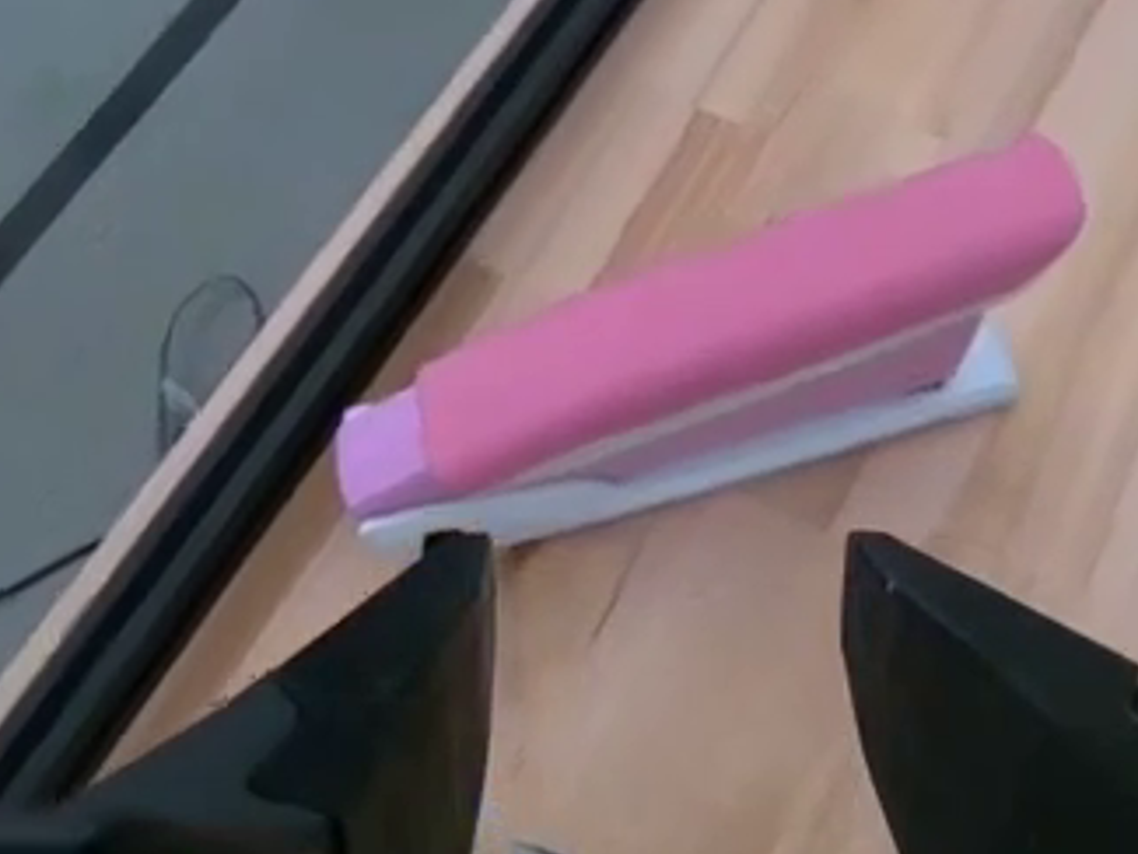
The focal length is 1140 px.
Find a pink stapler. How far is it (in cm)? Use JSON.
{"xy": [786, 348], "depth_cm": 23.5}
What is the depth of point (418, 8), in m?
1.524
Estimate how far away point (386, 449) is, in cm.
26.3
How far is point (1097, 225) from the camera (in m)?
0.309
